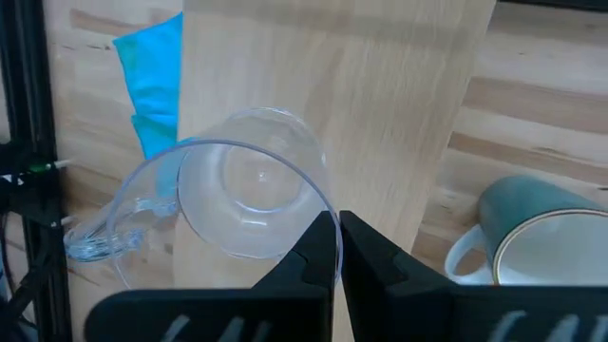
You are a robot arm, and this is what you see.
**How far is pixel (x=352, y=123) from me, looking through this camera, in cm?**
20.0 cm.

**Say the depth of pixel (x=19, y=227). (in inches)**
23.2 in.

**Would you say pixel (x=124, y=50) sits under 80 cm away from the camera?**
Yes.

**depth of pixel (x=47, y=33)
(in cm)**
44.8 cm.

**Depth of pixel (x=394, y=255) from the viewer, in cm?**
7.1 cm.

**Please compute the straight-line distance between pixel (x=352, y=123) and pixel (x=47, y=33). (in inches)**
20.2 in.

